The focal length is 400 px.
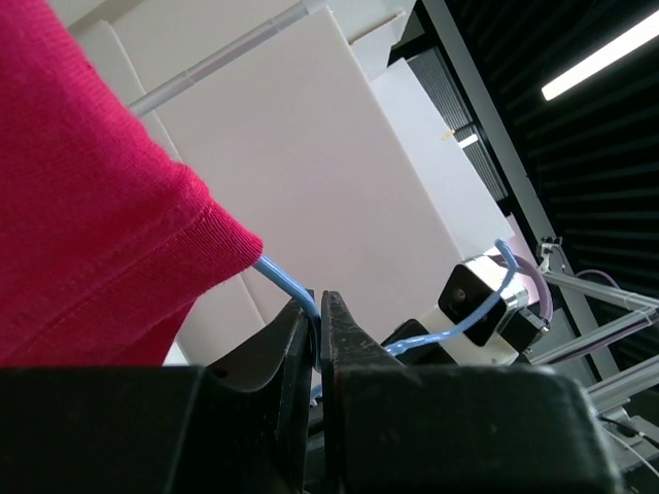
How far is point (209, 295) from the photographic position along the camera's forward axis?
0.768 m

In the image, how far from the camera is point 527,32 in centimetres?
298.8

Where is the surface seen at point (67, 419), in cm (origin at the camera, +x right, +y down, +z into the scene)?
(-2.1, 1.3, 3.2)

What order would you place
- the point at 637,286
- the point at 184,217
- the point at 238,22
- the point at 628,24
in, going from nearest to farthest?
the point at 184,217
the point at 238,22
the point at 628,24
the point at 637,286

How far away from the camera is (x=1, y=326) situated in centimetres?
9.9

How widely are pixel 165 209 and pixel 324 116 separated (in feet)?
2.225

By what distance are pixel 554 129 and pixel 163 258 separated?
3.879 m

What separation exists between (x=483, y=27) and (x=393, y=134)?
3.319 meters

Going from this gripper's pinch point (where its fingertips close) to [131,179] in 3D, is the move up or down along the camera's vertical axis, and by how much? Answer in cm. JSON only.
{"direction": "up", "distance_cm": 3.3}

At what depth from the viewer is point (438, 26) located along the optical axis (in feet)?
11.570

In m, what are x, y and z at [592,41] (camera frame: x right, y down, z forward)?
(1.653, -1.342, 2.532)

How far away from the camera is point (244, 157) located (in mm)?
742

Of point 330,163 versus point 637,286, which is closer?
point 330,163

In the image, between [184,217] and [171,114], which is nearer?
[184,217]

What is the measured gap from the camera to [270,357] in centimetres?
8.4

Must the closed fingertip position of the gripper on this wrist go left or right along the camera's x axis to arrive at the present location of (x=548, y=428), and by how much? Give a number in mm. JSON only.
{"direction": "right", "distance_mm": 22}

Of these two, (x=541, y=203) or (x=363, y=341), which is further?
(x=541, y=203)

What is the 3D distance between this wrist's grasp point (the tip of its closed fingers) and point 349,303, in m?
0.612

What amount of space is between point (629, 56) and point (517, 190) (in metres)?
1.391

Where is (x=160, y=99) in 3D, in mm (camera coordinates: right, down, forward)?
(-265, -236, 615)

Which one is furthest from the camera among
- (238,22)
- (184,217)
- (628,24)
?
(628,24)

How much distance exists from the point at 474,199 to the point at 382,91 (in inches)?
27.04

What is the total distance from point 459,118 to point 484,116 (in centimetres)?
23.6

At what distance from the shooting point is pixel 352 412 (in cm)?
3.2

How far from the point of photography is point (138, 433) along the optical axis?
31 millimetres

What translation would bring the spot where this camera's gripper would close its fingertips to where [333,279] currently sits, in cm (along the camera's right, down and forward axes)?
(0.7, 3.3, 60.4)

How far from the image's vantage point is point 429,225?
73.5cm
